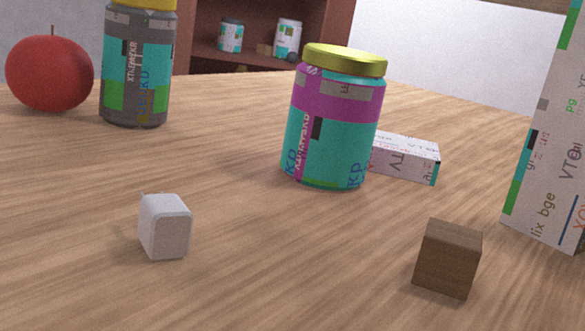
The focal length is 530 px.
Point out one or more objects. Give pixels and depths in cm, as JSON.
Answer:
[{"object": "charger", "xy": [164, 226], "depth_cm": 29.4}, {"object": "jar", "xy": [333, 116], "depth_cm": 43.3}, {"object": "box", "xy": [405, 158], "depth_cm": 52.2}, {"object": "block", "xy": [448, 258], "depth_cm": 31.7}]

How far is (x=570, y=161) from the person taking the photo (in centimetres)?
41.2

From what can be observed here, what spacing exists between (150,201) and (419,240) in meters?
0.201

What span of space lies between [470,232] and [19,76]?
16.24 inches

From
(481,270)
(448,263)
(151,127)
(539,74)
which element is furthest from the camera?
(539,74)

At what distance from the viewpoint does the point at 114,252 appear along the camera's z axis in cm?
30.3

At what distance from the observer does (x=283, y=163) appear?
0.470 meters

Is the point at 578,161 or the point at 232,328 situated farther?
the point at 578,161

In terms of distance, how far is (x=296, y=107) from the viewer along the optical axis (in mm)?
450

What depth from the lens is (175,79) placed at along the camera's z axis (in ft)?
2.593

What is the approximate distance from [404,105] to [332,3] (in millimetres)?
756

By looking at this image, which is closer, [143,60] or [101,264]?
[101,264]

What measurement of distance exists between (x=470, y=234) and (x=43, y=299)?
0.244 metres

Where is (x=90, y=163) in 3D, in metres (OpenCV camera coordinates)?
(-0.160, -0.001, 0.421)

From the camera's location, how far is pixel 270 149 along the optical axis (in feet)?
1.785

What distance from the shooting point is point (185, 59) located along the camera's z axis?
133.5 cm

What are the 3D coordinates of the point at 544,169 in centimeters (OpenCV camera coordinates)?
(20.3, 0.3, 42.7)

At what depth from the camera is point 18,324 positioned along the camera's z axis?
0.762 feet
